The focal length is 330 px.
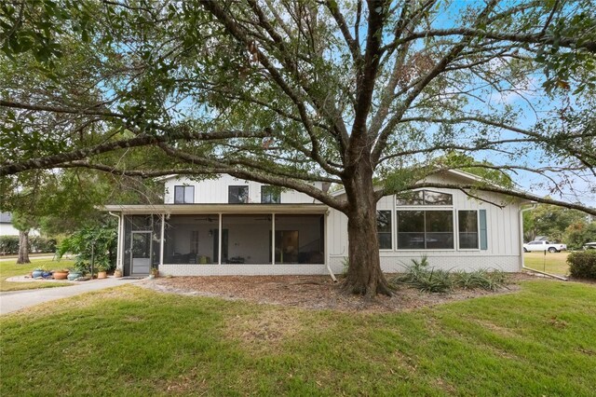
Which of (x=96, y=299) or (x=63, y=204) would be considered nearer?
(x=63, y=204)

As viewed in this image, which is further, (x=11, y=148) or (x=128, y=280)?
(x=128, y=280)

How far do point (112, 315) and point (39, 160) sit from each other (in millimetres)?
3907

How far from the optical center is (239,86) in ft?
13.8

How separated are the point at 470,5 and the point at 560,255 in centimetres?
2761

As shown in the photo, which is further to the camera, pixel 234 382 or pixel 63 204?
pixel 63 204

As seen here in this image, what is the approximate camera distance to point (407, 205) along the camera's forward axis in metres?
13.2

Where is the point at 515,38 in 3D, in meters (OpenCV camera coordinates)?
(2.27, -1.67, 3.40)

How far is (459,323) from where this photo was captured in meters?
6.18

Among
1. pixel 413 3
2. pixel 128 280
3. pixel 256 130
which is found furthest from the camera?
pixel 128 280

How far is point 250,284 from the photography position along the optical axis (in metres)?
10.3

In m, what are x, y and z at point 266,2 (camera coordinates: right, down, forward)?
(-0.56, -3.54, 5.87)

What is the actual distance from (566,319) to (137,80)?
9080mm

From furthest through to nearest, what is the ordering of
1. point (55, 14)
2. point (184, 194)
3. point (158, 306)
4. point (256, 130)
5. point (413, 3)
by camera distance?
point (184, 194)
point (158, 306)
point (256, 130)
point (413, 3)
point (55, 14)

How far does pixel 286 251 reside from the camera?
44.7ft

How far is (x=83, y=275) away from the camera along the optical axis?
13.1 meters

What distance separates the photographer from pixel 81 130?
18.0 ft

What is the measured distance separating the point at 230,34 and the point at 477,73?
5.92 metres

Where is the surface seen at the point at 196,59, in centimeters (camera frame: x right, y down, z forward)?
(-121, -167, 390)

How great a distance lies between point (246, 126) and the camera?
600 centimetres

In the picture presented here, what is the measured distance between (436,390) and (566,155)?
5219mm

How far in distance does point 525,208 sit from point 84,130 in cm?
1506

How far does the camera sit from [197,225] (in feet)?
45.8
